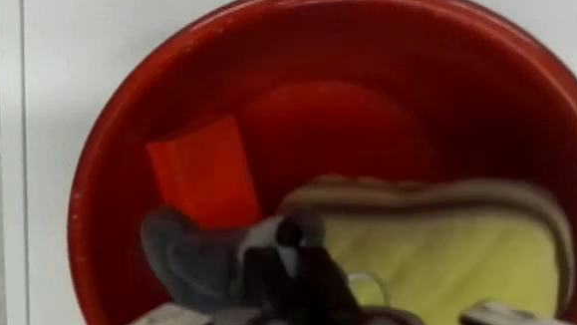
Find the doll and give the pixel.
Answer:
(191, 262)

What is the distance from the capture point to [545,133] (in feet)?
0.740

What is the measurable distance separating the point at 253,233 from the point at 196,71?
63 millimetres

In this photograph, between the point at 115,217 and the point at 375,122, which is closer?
the point at 115,217

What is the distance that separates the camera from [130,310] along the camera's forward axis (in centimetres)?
23.6

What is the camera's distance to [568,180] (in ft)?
0.735

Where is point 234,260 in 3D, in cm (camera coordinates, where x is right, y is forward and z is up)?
(-1.3, 17.0, -2.3)

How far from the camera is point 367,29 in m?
0.224

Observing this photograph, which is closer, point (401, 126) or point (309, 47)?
point (309, 47)

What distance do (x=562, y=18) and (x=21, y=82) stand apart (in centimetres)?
18.2

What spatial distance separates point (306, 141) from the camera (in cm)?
26.0

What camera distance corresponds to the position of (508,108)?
0.232 m

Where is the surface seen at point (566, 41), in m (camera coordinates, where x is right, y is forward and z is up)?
(0.088, 0.258, 0.038)

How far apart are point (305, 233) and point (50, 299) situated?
0.153m

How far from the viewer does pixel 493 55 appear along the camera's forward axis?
218mm

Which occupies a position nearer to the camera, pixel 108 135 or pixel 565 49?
pixel 108 135

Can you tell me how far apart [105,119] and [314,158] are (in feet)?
0.273

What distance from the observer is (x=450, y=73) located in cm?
23.4
